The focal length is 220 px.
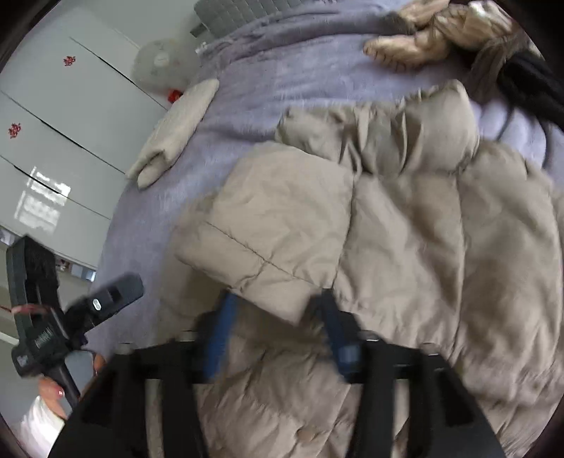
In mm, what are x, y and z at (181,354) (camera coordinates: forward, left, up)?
(70, 37, -43)

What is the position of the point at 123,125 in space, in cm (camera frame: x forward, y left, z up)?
(122.9, 125.2, 95.9)

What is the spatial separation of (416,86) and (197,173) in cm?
52.6

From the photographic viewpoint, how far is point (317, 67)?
436 millimetres

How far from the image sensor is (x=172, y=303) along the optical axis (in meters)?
0.328

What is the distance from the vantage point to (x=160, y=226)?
1.638 feet

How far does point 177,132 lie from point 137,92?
4.704ft

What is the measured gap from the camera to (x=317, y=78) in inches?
16.14

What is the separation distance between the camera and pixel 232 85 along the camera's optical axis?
66.9 cm

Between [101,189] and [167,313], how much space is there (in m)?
1.563

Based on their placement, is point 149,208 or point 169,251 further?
point 149,208

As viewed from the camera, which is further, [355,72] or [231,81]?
[231,81]

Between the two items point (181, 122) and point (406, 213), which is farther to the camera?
point (181, 122)

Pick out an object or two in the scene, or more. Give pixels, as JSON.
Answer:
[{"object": "sleeve", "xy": [279, 226]}, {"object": "jacket", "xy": [441, 247]}, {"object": "fan", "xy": [159, 63]}]

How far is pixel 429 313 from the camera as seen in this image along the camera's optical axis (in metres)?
0.141

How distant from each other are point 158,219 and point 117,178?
1327mm

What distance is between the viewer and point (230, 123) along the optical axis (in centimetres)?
49.0

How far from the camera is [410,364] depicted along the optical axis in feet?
0.204
